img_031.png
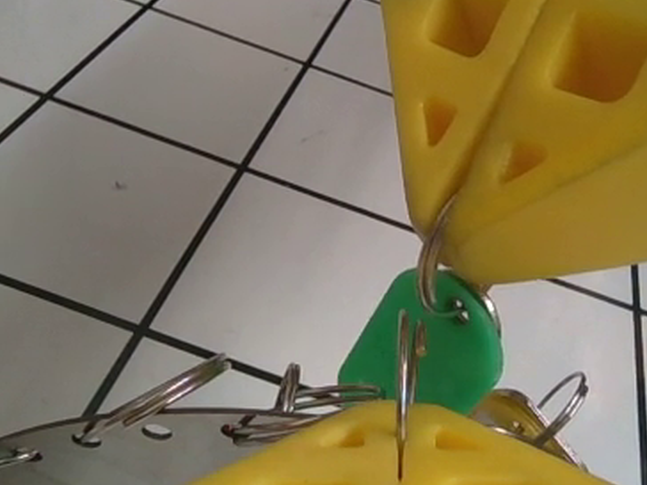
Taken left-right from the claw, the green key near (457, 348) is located 8 mm to the right.
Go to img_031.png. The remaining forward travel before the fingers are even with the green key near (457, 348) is 12 mm.
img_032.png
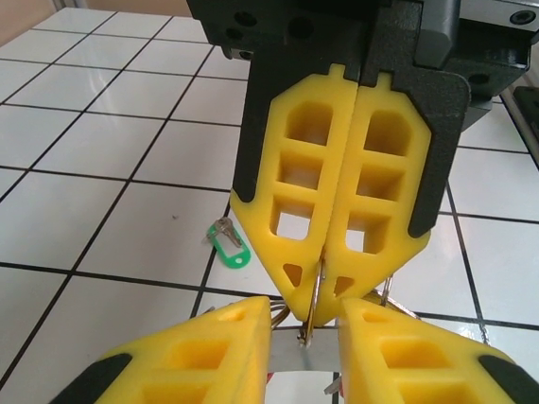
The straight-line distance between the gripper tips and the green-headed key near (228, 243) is 216 mm.
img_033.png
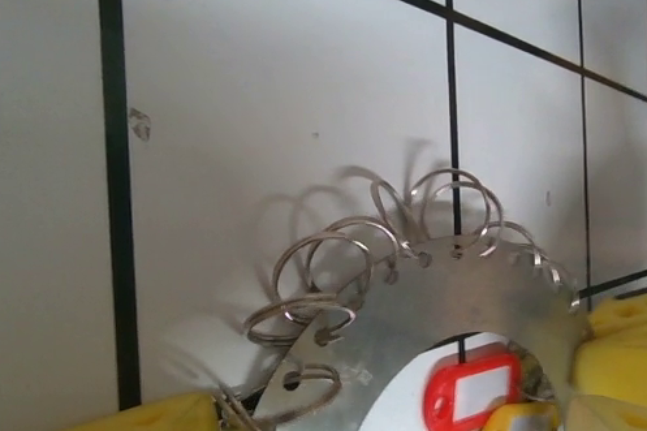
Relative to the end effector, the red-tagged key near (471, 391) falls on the right.
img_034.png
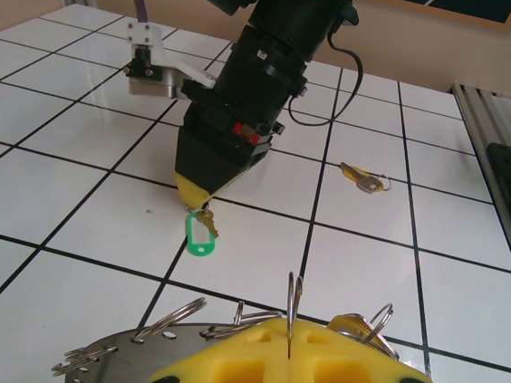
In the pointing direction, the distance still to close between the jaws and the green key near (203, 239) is 189 mm.
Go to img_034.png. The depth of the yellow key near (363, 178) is 400 mm.
